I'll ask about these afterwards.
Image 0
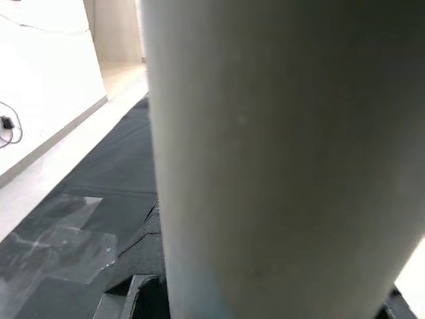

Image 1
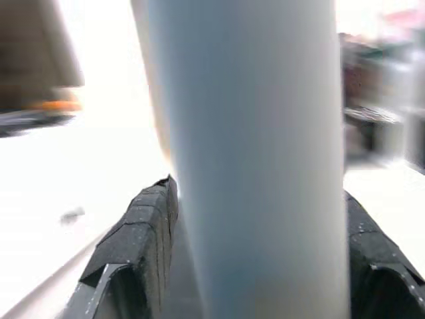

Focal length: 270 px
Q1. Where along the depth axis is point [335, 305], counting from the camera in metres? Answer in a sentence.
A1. In this image, the depth of point [335, 305] is roughly 0.06m.

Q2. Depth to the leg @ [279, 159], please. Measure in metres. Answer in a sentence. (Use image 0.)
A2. The camera is separated from the leg @ [279, 159] by 0.04m.

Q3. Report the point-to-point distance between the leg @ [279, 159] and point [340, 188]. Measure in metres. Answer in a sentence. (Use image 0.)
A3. Point [340, 188] lies at a distance from the leg @ [279, 159] of about 0.01m.

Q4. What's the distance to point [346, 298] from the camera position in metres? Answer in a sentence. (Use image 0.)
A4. Point [346, 298] is at a depth of 0.06m.

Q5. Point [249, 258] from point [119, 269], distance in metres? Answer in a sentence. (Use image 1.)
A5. The straight-line distance between point [249, 258] and point [119, 269] is 0.03m.

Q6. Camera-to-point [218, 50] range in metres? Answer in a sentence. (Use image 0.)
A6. The estimated depth of point [218, 50] from the camera is 0.04m.

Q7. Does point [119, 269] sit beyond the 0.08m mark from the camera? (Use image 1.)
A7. No

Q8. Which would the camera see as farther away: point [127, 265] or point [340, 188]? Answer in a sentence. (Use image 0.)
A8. Ranking point [127, 265] and point [340, 188] by depth, the farther comes out as point [127, 265].

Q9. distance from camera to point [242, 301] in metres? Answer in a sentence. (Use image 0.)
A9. From the look of it, point [242, 301] is 0.06m from the camera.

